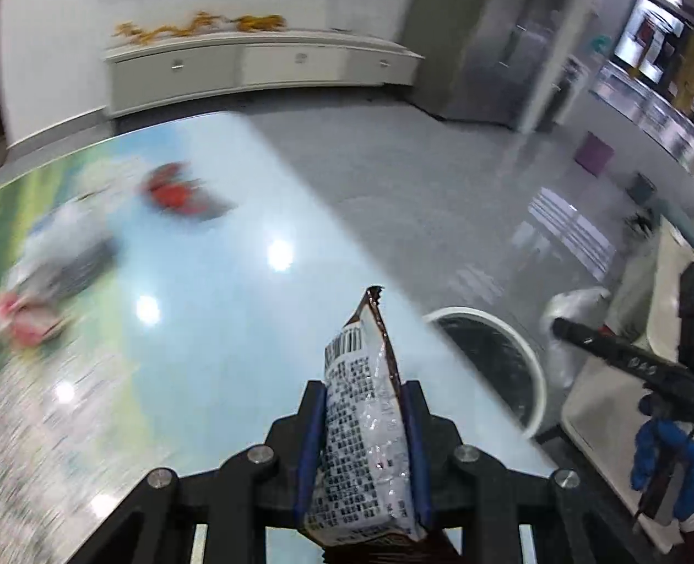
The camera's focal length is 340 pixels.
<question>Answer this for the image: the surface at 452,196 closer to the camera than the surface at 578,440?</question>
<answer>No.</answer>
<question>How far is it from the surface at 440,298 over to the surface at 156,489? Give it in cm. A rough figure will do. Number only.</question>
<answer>92</answer>
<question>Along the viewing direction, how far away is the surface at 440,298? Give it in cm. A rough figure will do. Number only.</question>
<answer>93</answer>
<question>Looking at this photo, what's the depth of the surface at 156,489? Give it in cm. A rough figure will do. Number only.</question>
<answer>6</answer>
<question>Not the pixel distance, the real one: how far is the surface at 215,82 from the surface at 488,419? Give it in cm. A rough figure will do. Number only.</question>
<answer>168</answer>
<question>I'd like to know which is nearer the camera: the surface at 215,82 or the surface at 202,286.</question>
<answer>surface at 202,286</answer>
